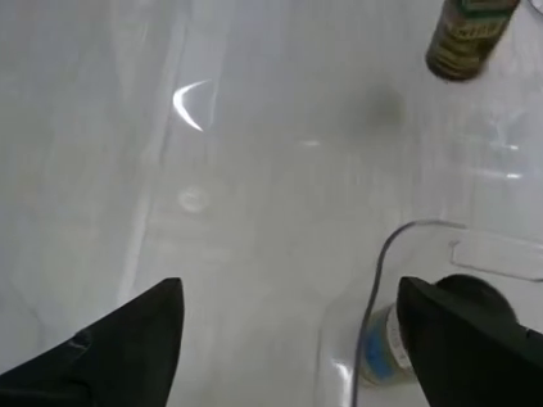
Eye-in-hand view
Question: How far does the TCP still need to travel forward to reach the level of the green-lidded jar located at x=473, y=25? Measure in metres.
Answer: 0.224 m

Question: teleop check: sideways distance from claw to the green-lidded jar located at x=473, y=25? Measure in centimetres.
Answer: right: 13.7 cm

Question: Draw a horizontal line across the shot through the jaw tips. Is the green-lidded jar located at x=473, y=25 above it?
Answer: yes

